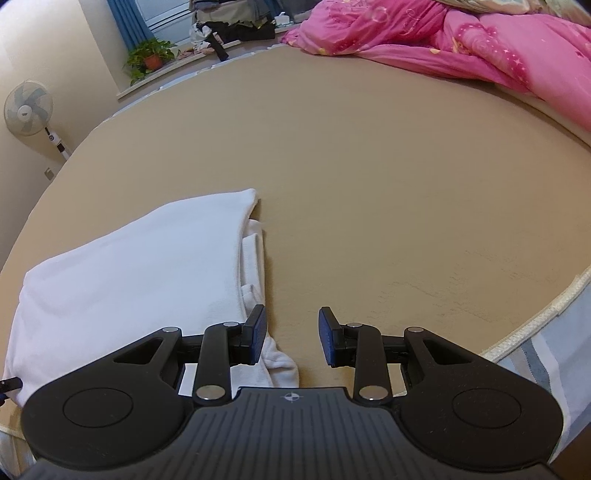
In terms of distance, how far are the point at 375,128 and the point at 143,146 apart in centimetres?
59.9

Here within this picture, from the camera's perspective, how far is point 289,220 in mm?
328

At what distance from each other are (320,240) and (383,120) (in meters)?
0.301

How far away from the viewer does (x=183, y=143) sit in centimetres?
56.1

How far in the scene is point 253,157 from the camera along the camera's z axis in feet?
1.450

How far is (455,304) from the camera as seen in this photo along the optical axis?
215 mm

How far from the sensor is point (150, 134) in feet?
2.233

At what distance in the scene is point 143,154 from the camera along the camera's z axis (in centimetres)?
59.4

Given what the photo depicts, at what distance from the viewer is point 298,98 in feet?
1.919

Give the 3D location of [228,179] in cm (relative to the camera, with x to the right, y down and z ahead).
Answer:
(-10.5, -10.7, 41.5)

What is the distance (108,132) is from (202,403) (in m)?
1.290

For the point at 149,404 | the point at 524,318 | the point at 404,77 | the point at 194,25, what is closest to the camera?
the point at 149,404

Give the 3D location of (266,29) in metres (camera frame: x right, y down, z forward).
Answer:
(-0.200, -1.524, 1.473)

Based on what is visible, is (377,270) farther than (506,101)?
No

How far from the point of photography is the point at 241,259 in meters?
0.255

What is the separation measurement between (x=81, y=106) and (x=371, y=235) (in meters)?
2.312

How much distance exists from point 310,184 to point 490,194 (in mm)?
244

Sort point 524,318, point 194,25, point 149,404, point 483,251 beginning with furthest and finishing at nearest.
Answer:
point 194,25 > point 483,251 > point 524,318 > point 149,404

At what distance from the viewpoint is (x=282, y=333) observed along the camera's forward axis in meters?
0.236

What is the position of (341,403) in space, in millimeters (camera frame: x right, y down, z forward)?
(11, 36, 56)

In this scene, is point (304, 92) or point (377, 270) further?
point (304, 92)

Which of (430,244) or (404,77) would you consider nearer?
(430,244)

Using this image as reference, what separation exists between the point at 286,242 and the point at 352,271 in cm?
8.4
